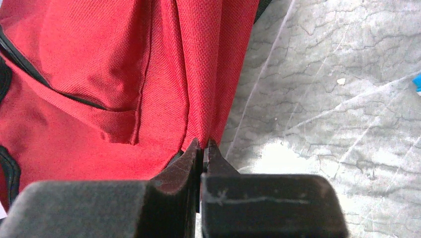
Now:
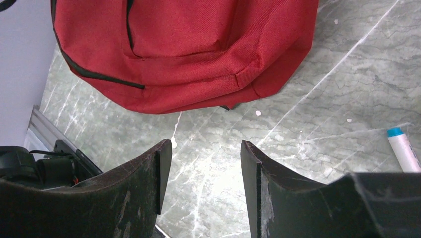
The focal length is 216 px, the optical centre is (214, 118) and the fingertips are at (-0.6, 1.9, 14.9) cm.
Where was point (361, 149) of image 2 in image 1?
[376, 123]
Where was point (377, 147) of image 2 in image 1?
[403, 112]
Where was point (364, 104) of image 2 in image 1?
[357, 46]
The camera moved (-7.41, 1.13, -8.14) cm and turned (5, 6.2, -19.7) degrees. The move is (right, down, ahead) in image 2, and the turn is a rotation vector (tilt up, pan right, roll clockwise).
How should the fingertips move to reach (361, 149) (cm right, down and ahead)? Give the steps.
Match in image 1: (376, 123)
Lens distortion: small
With the camera's turn undone = (376, 123) rotated by (-5, -6.2, 19.7) degrees = (331, 188)
Parallax in y = 188 − 149 = 39 px
Pixels from centre = 188 − 118 = 70 px
Depth = (focal length × move down − pixels from centre × move ahead) ÷ parallax = (216 × 1.13 − 70 × (-8.14)) ÷ 39 = (244.08 − (-569.8)) ÷ 39 = 813.88 ÷ 39 = 20.9 cm
Right of the camera ≈ 14.4 cm
Down from the camera ≈ 3.1 cm
From the fingertips = (right, down, depth) − fingertips = (14.4, 3.1, 20.9) − (-0.6, 1.9, 14.9) = (15.0, 1.2, 6.0) cm
Would closing now pinch that exact spot? no
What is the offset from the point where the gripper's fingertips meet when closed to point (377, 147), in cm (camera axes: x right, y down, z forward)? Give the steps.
Match in image 1: (403, 112)
Lens distortion: small
With the camera's turn undone = (403, 112) rotated by (-5, -6.2, 19.7) degrees = (356, 186)
Parallax in y = 186 − 147 = 39 px
Pixels from centre = 186 − 118 = 68 px
Depth = (focal length × move down − pixels from centre × move ahead) ÷ parallax = (216 × 1.13 − 68 × (-8.14)) ÷ 39 = (244.08 − (-553.52)) ÷ 39 = 797.6 ÷ 39 = 20.5 cm
Right of the camera ≈ 15.7 cm
Down from the camera ≈ 2.8 cm
From the fingertips = (right, down, depth) − fingertips = (15.7, 2.8, 20.5) − (-0.6, 1.9, 14.9) = (16.3, 0.9, 5.6) cm
Would closing now pinch that exact spot? no
